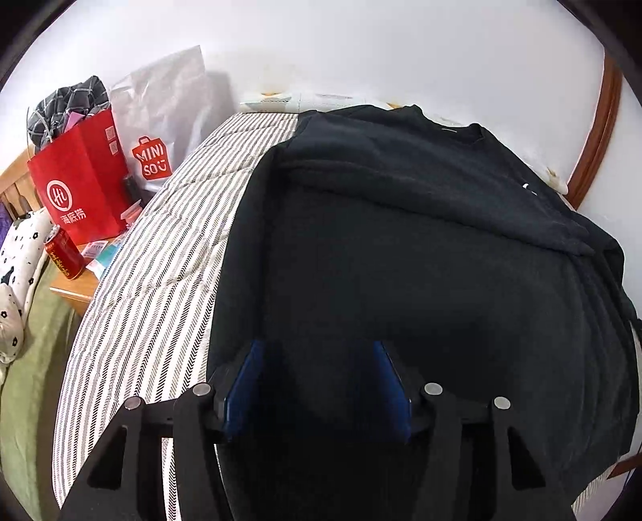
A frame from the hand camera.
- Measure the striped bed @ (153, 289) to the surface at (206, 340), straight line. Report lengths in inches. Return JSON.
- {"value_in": 2.4}
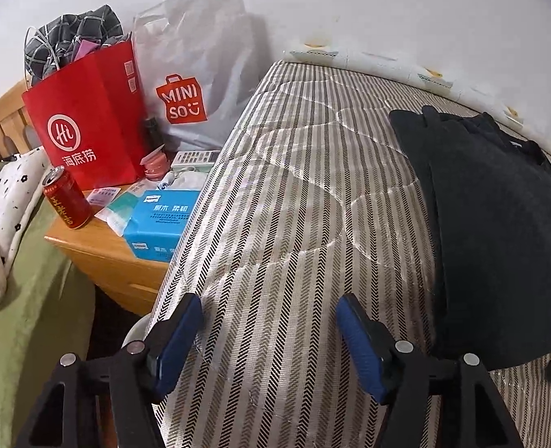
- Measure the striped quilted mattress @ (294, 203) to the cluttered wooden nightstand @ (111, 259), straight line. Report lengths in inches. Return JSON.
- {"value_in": 13.1}
